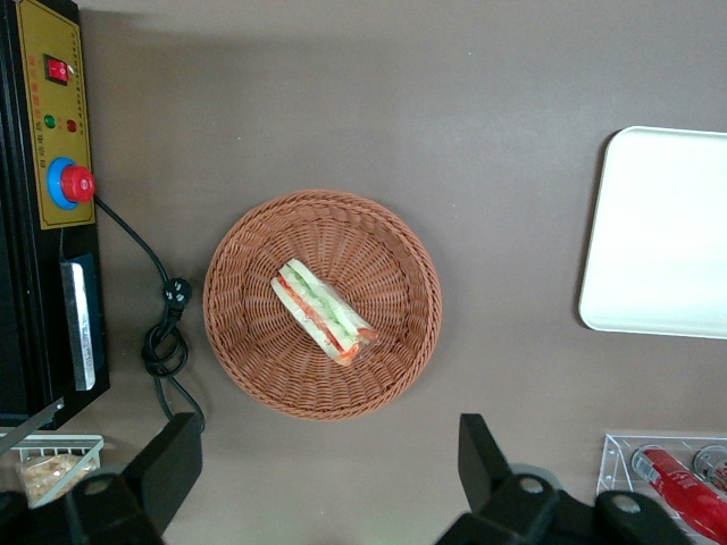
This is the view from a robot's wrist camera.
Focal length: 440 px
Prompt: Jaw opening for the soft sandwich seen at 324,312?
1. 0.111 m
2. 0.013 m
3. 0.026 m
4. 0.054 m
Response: 4

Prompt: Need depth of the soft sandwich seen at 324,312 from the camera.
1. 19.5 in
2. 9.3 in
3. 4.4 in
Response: 1

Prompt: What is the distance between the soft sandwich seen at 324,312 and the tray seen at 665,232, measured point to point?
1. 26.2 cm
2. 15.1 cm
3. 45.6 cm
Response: 3

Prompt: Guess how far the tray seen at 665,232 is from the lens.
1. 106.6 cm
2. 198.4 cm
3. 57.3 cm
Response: 3

